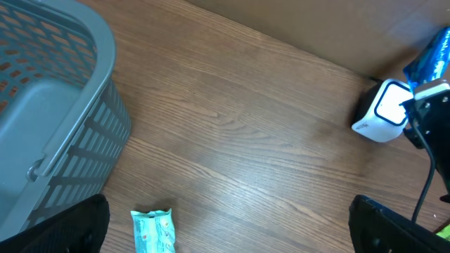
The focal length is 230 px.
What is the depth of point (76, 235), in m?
0.076
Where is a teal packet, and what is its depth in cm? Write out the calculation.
Position in the image: (152, 223)
Endpoints: (134, 232), (173, 231)
Span in pixels = √((173 - 134)² + (232 - 231)²) = 39 px
Physical span ≈ 7.1 cm
Depth = focal length · physical span / span in pixels = 230 · 7.1 / 39 = 41.9 cm
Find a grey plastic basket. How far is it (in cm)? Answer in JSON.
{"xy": [66, 124], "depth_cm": 21.4}
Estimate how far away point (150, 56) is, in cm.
53.9
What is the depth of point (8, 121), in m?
0.450
